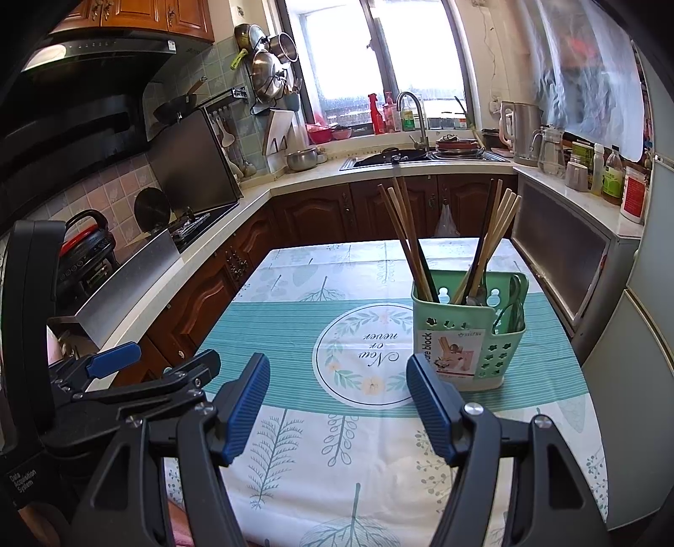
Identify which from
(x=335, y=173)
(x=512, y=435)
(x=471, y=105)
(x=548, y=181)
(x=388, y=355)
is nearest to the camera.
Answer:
(x=512, y=435)

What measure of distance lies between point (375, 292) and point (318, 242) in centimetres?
72.7

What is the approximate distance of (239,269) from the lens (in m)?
0.824

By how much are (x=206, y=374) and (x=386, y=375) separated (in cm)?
25.7

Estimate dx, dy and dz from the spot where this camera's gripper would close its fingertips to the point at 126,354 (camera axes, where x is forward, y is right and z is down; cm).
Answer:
(2.8, -17.8, 1.7)

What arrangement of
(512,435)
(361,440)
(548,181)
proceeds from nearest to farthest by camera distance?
(512,435) → (361,440) → (548,181)

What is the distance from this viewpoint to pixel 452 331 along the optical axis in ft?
0.765

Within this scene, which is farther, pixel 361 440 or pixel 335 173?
pixel 335 173

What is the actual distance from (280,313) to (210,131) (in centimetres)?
79.6

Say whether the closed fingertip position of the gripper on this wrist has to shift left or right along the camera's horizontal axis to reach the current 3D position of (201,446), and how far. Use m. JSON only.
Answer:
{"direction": "left", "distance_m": 0.042}

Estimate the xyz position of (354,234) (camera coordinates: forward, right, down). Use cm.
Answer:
(111.5, 7.2, -24.6)

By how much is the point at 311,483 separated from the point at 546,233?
976 millimetres

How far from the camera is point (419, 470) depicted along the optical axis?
221 mm

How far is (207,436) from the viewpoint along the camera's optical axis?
0.067 meters

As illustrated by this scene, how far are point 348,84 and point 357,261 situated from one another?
1388 mm

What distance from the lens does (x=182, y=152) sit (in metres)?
0.833

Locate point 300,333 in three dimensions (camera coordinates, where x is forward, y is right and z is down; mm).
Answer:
(435, -64, 75)

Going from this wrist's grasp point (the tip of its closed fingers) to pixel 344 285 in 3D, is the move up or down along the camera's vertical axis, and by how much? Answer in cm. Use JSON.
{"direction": "up", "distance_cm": 4.6}

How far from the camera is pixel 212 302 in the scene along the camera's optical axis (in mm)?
684

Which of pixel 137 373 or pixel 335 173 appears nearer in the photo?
pixel 137 373

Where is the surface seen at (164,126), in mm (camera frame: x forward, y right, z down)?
(776, -773, -729)

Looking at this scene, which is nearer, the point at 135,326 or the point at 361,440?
the point at 361,440

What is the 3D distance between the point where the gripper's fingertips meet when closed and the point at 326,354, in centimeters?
26.8

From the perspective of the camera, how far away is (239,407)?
8.2cm

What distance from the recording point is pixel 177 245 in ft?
2.200

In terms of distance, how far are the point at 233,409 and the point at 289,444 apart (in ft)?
0.814

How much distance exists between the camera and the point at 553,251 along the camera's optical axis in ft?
2.097
